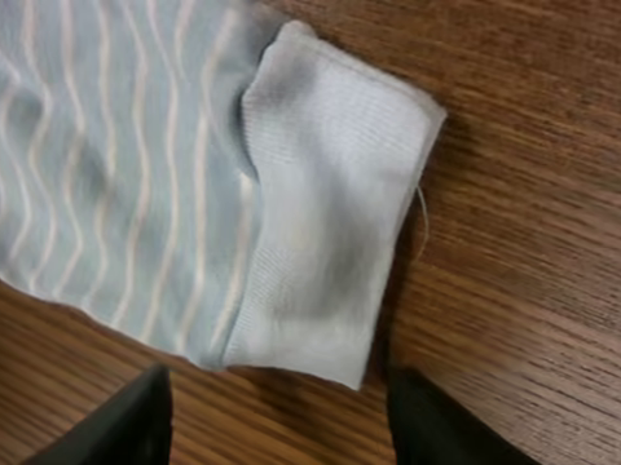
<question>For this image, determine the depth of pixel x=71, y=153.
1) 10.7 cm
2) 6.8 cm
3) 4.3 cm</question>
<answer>1</answer>
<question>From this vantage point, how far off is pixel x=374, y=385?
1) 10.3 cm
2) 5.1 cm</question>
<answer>1</answer>
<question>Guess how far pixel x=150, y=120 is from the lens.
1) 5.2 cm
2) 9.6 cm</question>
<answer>2</answer>
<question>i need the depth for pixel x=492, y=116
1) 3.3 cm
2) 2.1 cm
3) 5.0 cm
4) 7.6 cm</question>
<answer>4</answer>
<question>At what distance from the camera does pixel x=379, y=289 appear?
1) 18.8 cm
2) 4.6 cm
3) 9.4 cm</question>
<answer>3</answer>
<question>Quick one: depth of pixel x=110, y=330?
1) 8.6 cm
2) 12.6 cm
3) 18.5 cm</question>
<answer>2</answer>
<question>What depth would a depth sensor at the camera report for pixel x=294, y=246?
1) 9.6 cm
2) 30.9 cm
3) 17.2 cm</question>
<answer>1</answer>
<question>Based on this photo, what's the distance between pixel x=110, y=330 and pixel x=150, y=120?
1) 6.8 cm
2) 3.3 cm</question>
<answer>1</answer>
